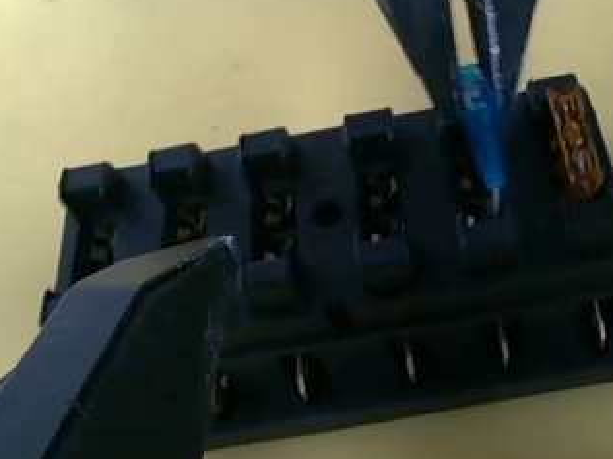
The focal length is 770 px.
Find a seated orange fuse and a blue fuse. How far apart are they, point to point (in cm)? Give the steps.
Seated orange fuse: at (571, 140), depth ≈ 11.2 cm
Blue fuse: at (483, 146), depth ≈ 11.2 cm
Difference across the image ≈ 1.3 cm
Depth difference = 11.2 - 11.2 = 0.0 cm
Total distance = √(difference across the image² + depth difference²) = √(1.3² + 0.0²) = 1.3 cm
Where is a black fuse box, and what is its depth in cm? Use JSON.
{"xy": [357, 250], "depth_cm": 11.0}
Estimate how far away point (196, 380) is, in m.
0.089
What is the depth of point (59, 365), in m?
0.066
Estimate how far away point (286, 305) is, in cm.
11.1
